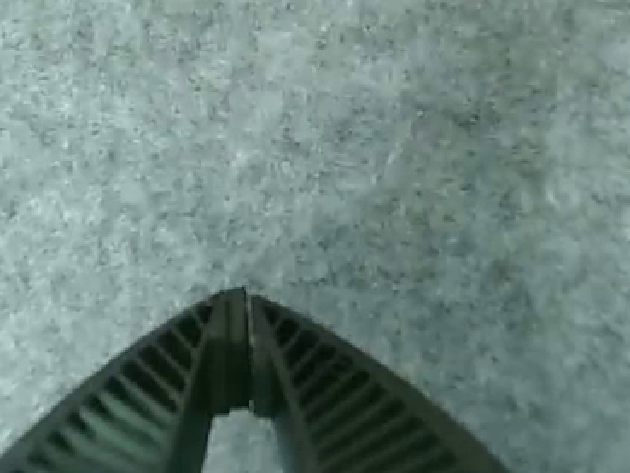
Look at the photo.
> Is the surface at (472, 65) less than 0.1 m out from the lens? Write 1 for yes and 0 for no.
0
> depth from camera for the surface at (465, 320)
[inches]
6.2 in
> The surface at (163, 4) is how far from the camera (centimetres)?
17.4 cm
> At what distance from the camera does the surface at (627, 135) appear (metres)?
0.167 m
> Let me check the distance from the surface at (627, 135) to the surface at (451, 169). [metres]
0.039 m
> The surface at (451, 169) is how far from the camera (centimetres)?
16.5 cm
